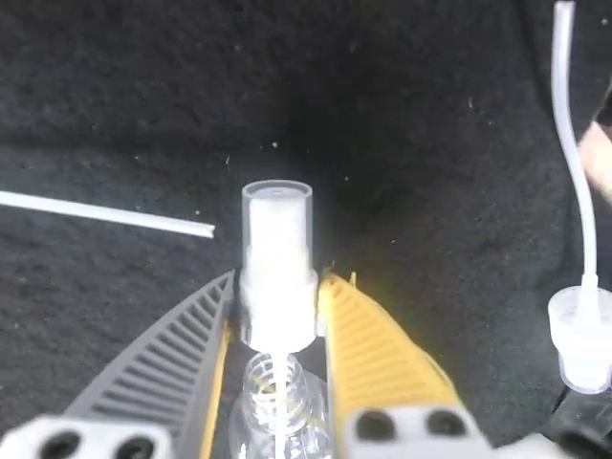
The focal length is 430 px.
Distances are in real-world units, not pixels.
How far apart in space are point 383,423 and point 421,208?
78 millimetres

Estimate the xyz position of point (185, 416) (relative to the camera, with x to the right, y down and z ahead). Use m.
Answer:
(-0.021, 0.037, 0.084)

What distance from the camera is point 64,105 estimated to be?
0.123 metres

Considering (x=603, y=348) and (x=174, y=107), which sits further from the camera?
(x=603, y=348)

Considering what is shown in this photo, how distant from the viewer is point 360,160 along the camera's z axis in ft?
0.433

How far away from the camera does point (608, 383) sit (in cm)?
16.9

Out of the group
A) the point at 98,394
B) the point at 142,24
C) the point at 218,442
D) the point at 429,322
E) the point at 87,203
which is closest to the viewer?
the point at 98,394

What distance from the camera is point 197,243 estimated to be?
0.476 ft

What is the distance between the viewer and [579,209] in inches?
5.56

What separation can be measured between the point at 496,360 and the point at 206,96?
0.147 meters

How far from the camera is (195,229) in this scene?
14.2cm

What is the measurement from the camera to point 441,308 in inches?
6.30

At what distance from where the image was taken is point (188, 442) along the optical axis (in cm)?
8.0

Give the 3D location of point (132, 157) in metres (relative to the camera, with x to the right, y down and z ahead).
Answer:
(-0.049, -0.020, 0.131)

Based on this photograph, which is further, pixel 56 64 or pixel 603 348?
pixel 603 348

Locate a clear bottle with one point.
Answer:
(275, 396)

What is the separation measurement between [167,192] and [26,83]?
0.048 m

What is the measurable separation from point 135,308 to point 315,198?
0.077 m
